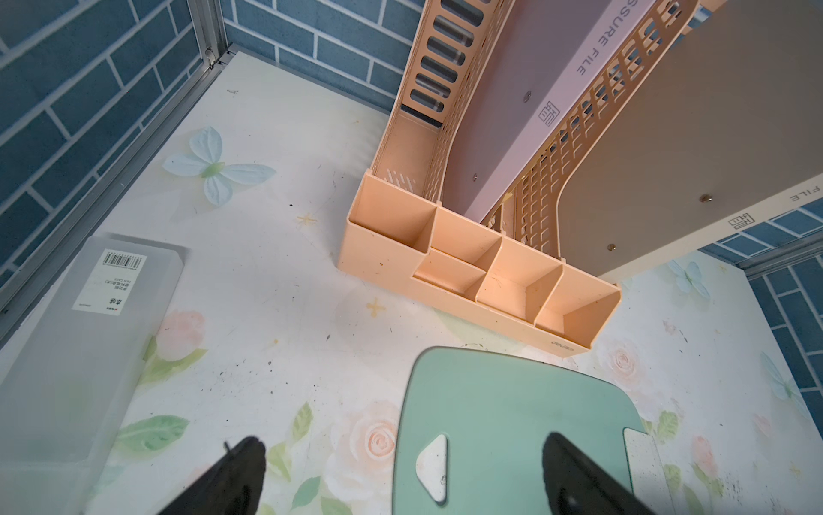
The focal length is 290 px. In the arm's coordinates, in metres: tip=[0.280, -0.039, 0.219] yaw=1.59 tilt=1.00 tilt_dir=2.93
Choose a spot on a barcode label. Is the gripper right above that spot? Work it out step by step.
Barcode label: pixel (118, 260)
Where the gripper would land: (328, 440)
Offset right in the image: about -0.205 m
Offset up in the image: about 0.135 m
Image right, in the arm's axes = (cos(yaw), sin(yaw)) = (cos(1.59), sin(1.59)) = (-0.019, 1.000)
Image up, in the arm's axes = (-sin(yaw), cos(yaw)) = (-1.000, -0.019)
Move = offset right * image right + offset up * image up = -0.205 * (-0.019, 1.000) + 0.135 * (-1.000, -0.019) = (-0.131, -0.208) m
Goal = tip + move = (0.280, -0.039) + (-0.131, -0.208) = (0.149, -0.247) m
Length of the move = sqrt((-0.131)^2 + (-0.208)^2) = 0.246 m
Lined up (within 0.02 m)? 0.246 >= 0.02, so no
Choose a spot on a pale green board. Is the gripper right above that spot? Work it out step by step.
Pale green board: pixel (495, 401)
Where the gripper would land: (328, 440)
Offset right in the image: about 0.188 m
Offset up in the image: about 0.036 m
Image right, in the arm's axes = (cos(yaw), sin(yaw)) = (cos(1.59), sin(1.59)) = (-0.019, 1.000)
Image up, in the arm's axes = (-sin(yaw), cos(yaw)) = (-1.000, -0.019)
Move = offset right * image right + offset up * image up = 0.188 * (-0.019, 1.000) + 0.036 * (-1.000, -0.019) = (-0.040, 0.187) m
Goal = tip + move = (0.280, -0.039) + (-0.040, 0.187) = (0.240, 0.148) m
Length of the move = sqrt((-0.040)^2 + 0.187^2) = 0.191 m
Lined up (within 0.02 m)? 0.191 >= 0.02, so no
